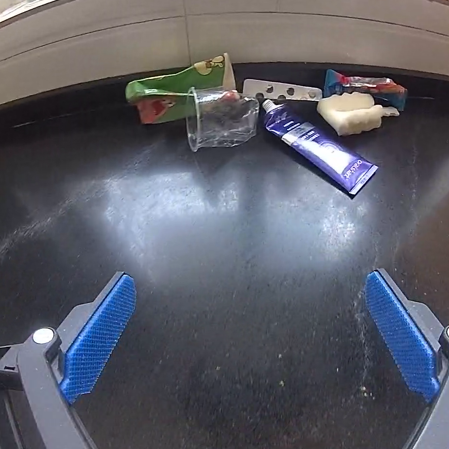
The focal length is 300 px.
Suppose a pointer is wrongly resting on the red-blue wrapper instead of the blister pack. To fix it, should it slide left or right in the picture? left
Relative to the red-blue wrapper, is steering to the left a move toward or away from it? away from
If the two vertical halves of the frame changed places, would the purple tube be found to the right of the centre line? no
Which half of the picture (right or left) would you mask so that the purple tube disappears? right
